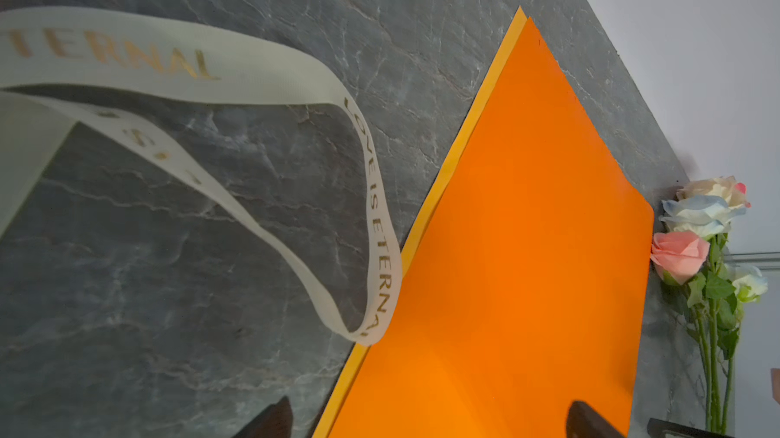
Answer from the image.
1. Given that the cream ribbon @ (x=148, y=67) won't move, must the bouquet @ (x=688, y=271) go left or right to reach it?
Left
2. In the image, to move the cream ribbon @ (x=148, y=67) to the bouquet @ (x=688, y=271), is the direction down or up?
Down
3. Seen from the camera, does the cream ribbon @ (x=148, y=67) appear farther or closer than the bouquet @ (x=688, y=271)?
Closer
